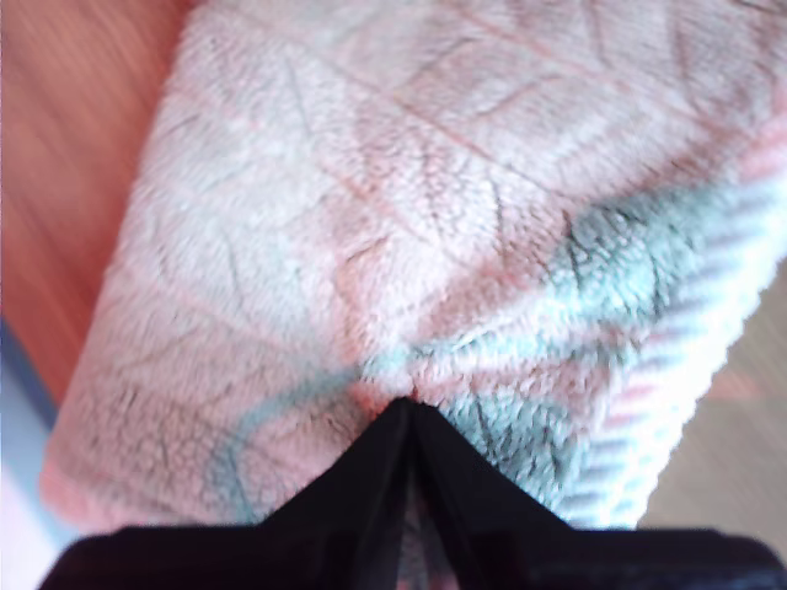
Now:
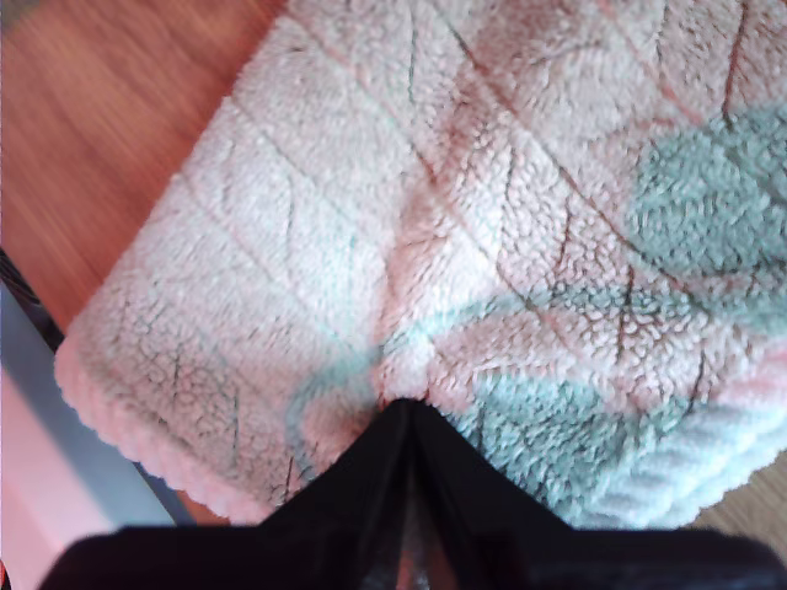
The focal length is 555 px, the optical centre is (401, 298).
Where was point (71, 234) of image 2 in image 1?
out of view
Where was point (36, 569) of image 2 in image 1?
out of view
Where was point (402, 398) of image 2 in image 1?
moved
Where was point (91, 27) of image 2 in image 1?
out of view
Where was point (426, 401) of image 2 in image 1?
moved
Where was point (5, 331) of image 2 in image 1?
out of view
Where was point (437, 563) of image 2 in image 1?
on the gripper
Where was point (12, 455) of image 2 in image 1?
out of view
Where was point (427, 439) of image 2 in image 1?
on the gripper
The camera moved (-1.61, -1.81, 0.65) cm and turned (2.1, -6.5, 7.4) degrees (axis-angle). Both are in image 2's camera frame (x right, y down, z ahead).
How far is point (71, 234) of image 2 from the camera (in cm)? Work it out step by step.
In image 1: out of view, so can't triangulate
Depth ≈ 17.0 cm
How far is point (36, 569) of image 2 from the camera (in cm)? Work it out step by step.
In image 1: out of view, so can't triangulate
Depth ≈ 18.6 cm
